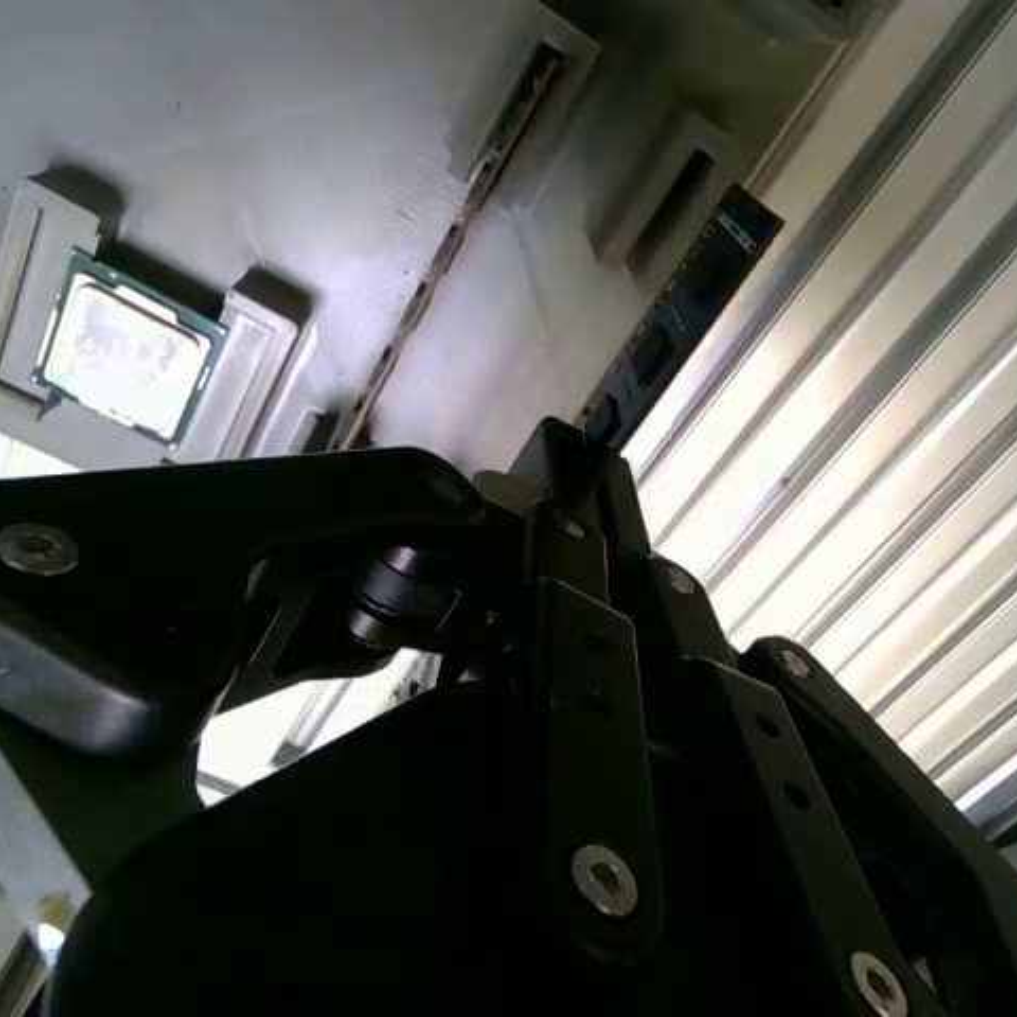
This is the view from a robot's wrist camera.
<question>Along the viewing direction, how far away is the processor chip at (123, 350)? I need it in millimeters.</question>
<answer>It's roughly 197 millimeters from the lens.</answer>
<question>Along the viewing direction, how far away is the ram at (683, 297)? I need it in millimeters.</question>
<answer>It's roughly 138 millimeters from the lens.</answer>
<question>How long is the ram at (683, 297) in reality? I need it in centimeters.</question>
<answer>Estimated 4.7 centimeters.</answer>
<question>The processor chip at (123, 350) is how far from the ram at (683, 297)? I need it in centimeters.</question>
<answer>Estimated: 13.5 centimeters.</answer>
